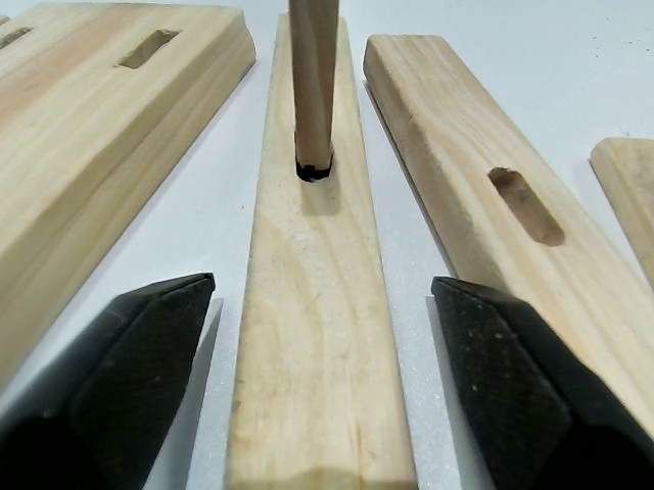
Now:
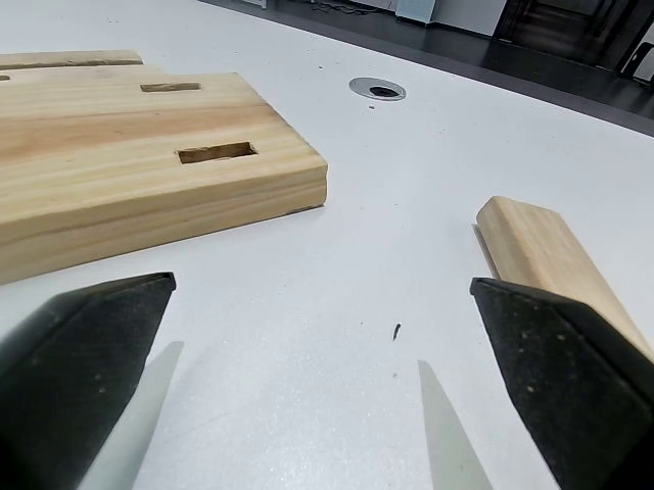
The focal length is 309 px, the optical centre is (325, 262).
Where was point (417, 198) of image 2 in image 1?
hidden
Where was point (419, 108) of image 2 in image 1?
out of view
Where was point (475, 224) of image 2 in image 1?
[367, 79]
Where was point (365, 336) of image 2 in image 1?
[249, 215]
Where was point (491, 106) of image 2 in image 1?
out of view
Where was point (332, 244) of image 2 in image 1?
[210, 140]
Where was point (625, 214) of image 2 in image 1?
[534, 28]
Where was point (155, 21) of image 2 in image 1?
out of view
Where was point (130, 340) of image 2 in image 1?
on the gripper
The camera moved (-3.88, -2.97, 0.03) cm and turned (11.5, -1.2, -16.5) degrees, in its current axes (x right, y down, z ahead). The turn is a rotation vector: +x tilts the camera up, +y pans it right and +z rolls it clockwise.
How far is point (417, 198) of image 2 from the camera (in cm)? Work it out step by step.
In image 1: hidden, so can't triangulate
Depth ≈ 18.9 cm
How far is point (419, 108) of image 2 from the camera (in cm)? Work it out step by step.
In image 1: out of view, so can't triangulate
Depth ≈ 29.0 cm
